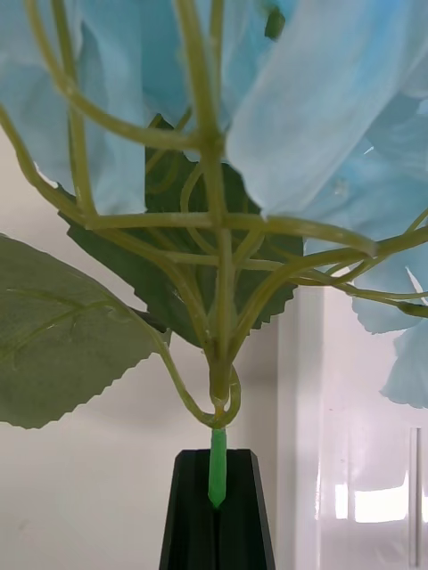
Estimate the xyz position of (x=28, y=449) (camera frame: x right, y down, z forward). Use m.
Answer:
(-0.103, 0.094, 0.198)

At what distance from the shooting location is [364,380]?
186 millimetres

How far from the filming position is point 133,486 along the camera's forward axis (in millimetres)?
197

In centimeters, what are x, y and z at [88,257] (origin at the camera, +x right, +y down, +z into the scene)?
(-6.7, -1.6, 19.4)

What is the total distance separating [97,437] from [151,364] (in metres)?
0.052

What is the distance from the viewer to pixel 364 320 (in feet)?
0.615

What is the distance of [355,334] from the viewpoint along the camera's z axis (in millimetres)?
188

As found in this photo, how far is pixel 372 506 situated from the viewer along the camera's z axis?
7.27 inches

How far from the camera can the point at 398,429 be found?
0.184 meters

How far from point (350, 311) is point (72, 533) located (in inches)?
7.91

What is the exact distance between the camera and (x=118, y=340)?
0.185 meters

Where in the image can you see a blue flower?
(294, 116)

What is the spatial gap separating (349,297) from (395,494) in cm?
10.8

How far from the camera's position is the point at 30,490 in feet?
0.651

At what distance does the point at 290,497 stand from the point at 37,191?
0.223m
